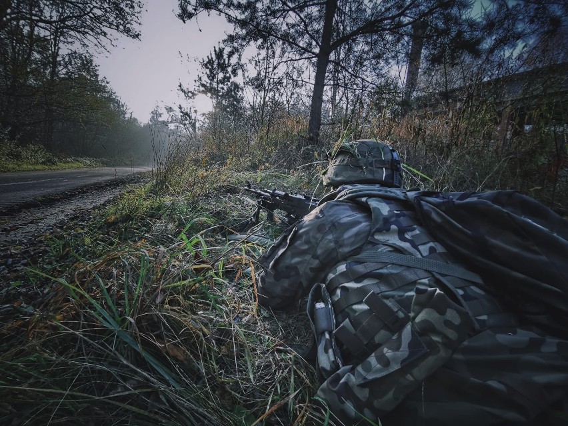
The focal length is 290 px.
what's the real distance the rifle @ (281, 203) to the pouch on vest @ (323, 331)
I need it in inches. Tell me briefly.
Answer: Approximately 26.3 inches.
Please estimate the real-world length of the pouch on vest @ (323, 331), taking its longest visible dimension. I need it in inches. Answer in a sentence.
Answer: It comes to about 8.1 inches.
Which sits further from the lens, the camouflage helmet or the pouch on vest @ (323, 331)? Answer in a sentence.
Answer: The camouflage helmet is farther.
